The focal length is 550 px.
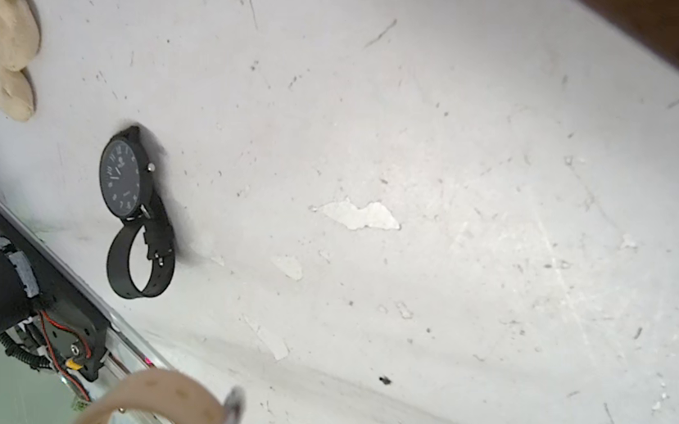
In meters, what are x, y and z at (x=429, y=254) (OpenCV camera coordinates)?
(0.031, 0.016, 0.215)

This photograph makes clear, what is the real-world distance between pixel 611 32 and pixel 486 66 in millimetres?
32

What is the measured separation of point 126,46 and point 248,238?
4.20 inches

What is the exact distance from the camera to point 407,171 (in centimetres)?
20.9

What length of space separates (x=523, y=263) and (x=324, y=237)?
79 mm

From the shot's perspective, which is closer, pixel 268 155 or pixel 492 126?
pixel 492 126

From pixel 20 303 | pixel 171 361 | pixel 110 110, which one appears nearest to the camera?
pixel 110 110

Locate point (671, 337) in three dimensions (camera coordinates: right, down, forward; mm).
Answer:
(96, 36, 183)

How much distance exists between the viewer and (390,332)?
236mm

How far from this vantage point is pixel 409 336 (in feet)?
0.760

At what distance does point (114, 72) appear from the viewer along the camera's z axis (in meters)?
0.276

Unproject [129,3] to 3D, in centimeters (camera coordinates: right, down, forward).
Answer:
(-10.0, -9.1, 25.4)

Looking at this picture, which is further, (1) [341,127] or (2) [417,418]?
(2) [417,418]

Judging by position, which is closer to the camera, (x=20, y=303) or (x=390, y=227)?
(x=390, y=227)

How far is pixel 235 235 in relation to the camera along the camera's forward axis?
0.267 metres

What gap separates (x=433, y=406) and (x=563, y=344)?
6.1 cm

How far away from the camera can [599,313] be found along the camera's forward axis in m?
0.191

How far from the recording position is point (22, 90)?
31.6 centimetres

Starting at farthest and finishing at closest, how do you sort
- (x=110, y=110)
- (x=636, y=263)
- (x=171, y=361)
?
(x=171, y=361), (x=110, y=110), (x=636, y=263)

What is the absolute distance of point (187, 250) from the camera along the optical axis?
290 millimetres

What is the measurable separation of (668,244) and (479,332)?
0.213 ft

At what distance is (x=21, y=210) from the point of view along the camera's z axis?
383mm
